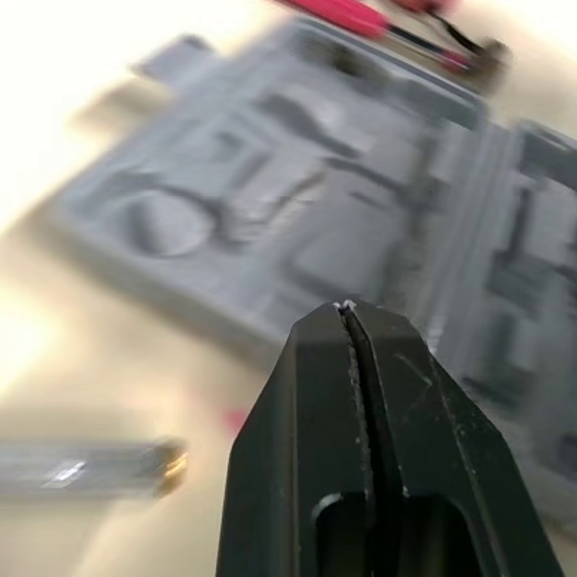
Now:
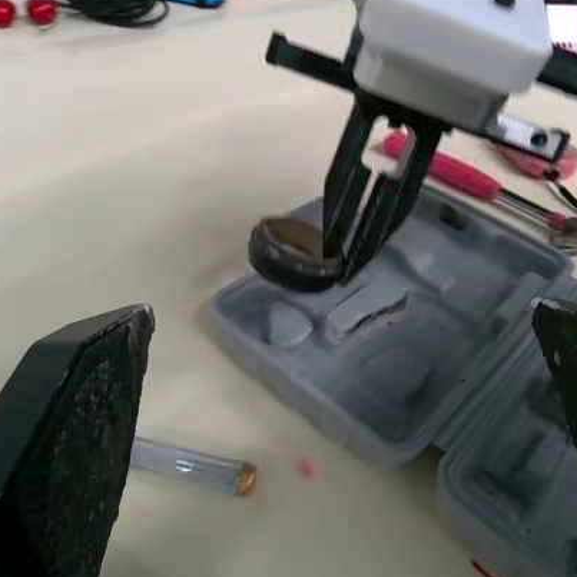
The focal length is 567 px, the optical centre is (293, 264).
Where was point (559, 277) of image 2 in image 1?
[482, 125]
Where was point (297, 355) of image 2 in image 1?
[196, 264]
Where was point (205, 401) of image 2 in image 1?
[77, 356]
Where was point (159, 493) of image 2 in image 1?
[36, 519]
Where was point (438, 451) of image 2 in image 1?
hidden
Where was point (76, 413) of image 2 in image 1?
on the gripper
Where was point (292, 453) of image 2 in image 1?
[223, 406]
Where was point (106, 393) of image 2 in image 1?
on the gripper
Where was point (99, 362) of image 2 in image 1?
on the gripper
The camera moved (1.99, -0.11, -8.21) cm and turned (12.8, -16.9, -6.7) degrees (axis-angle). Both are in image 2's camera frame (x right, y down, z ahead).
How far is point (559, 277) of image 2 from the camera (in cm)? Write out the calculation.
Same point in image 1: (482, 125)
Lens distortion: small
Without the rotation = (482, 125) rotated by (-12.8, 16.9, 6.7) degrees = (697, 280)
Shift in x = 697 − 559 = 138 px
Pixels from centre = 697 − 293 = 404 px
Depth = (focal length × move right − pixels from centre × move ahead) / shift = (567 × 1.99 − 404 × (-8.21)) / 138 = (1128.33 − (-3316.84)) / 138 = 4445.17 / 138 = 32.2 cm
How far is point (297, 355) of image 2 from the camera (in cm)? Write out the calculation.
Same point in image 1: (196, 264)
Lens distortion: small
Without the rotation = (196, 264) rotated by (-12.8, 16.9, 6.7) degrees = (358, 391)
Shift in x = 358 − 297 = 61 px
Pixels from centre = 358 − 293 = 65 px
Depth = (focal length × move right − pixels from centre × move ahead) / shift = (567 × 1.99 − 65 × (-8.21)) / 61 = (1128.33 − (-533.65)) / 61 = 1661.98 / 61 = 27.2 cm
